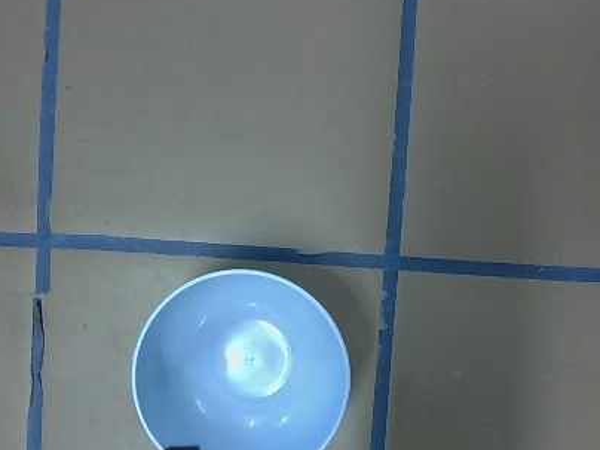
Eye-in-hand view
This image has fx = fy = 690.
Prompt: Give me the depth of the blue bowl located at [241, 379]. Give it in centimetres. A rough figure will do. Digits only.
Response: 48

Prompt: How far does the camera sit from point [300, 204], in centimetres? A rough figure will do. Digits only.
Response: 48

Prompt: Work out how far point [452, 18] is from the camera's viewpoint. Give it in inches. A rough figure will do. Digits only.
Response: 18

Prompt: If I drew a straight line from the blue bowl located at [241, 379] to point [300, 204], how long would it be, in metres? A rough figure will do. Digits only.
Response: 0.13

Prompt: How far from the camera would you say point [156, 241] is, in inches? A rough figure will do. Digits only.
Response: 19

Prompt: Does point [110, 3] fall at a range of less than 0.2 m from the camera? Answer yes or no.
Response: No.

